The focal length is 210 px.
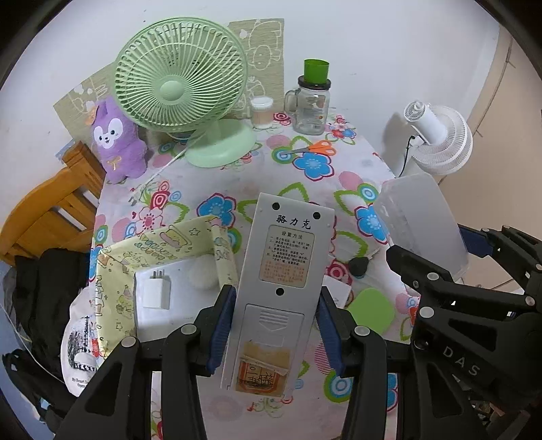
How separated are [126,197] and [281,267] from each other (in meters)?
0.469

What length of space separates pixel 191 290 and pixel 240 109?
1.536ft

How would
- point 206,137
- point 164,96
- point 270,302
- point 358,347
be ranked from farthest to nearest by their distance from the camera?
point 206,137 > point 164,96 > point 270,302 > point 358,347

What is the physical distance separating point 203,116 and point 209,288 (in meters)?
0.269

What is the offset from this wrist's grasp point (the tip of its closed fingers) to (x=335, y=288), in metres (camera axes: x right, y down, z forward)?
(0.087, 0.038, 0.144)

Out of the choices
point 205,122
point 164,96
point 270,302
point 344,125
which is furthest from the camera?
point 344,125

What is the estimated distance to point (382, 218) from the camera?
0.135 m

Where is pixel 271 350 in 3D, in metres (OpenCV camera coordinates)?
(-0.001, 0.062, 0.100)

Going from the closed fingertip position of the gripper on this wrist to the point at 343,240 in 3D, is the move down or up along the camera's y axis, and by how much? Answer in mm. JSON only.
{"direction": "up", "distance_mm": 29}

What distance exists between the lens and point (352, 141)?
0.453m

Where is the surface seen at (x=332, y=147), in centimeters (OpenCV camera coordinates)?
(13.8, -20.8, 44.1)

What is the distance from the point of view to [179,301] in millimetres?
290

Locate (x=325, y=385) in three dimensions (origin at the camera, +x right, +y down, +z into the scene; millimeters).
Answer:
(75, 213, 234)

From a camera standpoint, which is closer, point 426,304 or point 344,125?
point 426,304

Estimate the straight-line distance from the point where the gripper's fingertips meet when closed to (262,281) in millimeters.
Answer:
28

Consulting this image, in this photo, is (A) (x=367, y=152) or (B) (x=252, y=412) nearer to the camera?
(B) (x=252, y=412)

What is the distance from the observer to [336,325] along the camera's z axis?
0.080 meters

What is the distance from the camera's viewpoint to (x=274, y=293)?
0.105 meters

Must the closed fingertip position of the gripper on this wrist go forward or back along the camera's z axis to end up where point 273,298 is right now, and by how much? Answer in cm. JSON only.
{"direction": "back", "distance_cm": 2.6}

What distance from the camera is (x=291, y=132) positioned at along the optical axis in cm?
46.9

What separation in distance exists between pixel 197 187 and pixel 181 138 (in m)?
0.151

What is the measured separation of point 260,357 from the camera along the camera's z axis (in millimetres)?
99

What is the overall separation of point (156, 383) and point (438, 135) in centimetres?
97.8

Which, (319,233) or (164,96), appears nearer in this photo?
(319,233)

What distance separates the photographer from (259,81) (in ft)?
1.389

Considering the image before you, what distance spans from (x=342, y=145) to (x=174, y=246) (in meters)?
0.423

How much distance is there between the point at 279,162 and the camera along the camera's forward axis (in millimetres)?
420
